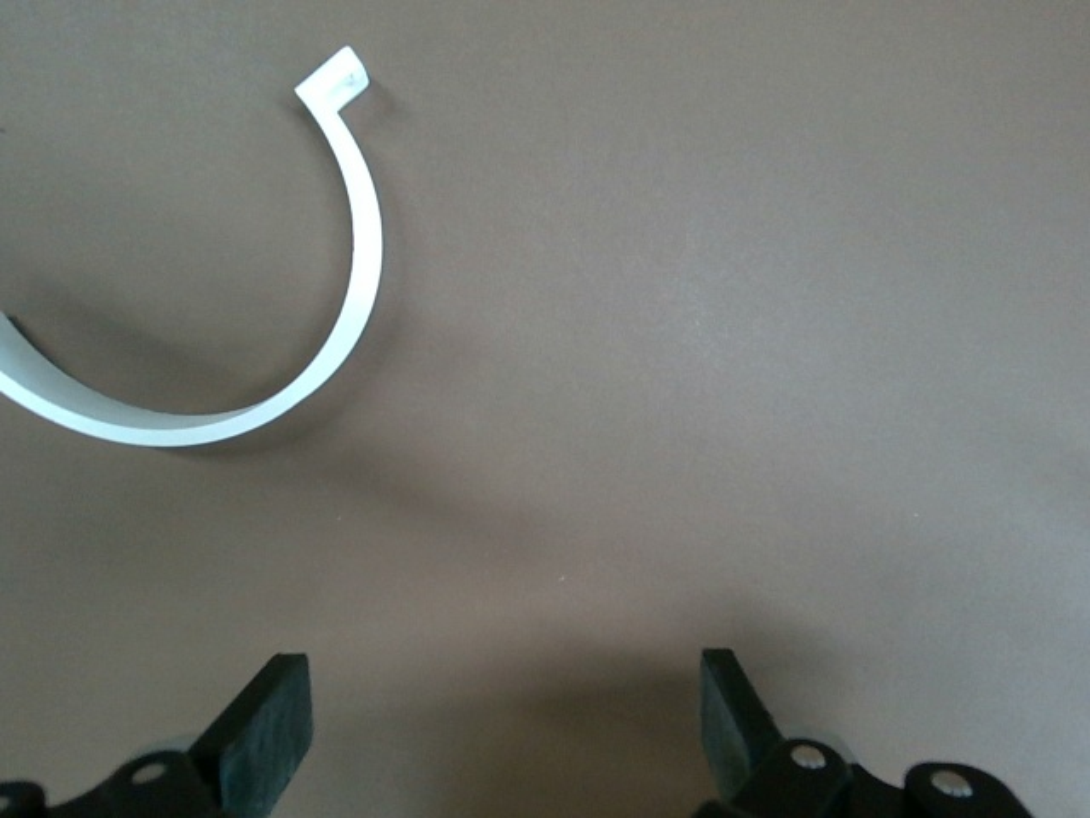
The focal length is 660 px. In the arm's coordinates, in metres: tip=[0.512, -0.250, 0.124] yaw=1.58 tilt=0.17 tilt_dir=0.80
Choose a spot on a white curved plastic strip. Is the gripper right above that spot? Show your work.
White curved plastic strip: pixel (31, 382)
Spot straight below the gripper: (490, 497)
Offset right in the image ≈ -0.169 m
Offset up in the image ≈ 0.061 m
Image right, in the arm's axes = (cos(yaw), sin(yaw)) = (cos(1.58), sin(1.58)) = (-0.009, 1.000)
Image up, in the arm's axes = (-sin(yaw), cos(yaw)) = (-1.000, -0.009)
Move = offset right × image right + offset up × image up = -0.169 × (-0.009, 1.000) + 0.061 × (-1.000, -0.009) = (-0.059, -0.170) m
Goal = tip + move = (0.512, -0.250) + (-0.059, -0.170) = (0.453, -0.420) m
Distance to move = √((-0.059)² + (-0.170)²) = 0.180 m
Lined up (within 0.02 m)? 0.180 ≥ 0.02, so no
